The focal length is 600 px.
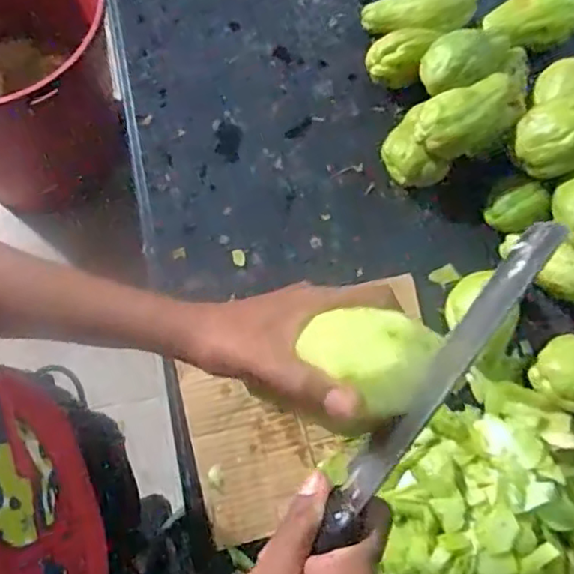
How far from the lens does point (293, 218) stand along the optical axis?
71.0 cm

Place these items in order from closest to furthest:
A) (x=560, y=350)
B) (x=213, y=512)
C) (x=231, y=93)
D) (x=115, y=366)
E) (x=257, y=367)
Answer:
(x=257, y=367) < (x=213, y=512) < (x=560, y=350) < (x=231, y=93) < (x=115, y=366)

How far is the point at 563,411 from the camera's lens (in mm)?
670

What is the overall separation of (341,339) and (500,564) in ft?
1.239

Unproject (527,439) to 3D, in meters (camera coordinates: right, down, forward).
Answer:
(0.232, 0.149, 0.662)

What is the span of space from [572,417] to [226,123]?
1.621 feet

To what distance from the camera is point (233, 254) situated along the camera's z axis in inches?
27.10

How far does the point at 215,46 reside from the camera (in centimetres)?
76.5

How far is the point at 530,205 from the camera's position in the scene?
0.704 m

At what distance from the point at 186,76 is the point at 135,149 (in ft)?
0.423

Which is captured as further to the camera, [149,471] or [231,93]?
[149,471]

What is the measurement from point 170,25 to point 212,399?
19.19 inches

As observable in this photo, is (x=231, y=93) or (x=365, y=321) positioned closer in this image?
(x=365, y=321)

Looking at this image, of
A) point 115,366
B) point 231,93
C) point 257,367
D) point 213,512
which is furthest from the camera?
point 115,366

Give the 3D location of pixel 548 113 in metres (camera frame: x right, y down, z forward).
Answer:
(0.263, -0.183, 0.666)

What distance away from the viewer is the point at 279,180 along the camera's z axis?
727 millimetres

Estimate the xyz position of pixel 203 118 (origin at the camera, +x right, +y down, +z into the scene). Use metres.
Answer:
(-0.108, -0.214, 0.736)

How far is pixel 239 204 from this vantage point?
71.0 cm

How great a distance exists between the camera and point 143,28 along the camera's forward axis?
74.9cm

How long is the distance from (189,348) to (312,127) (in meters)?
0.464

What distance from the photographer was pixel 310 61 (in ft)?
2.556

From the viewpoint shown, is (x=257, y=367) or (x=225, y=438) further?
(x=225, y=438)

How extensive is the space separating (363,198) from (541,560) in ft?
1.296
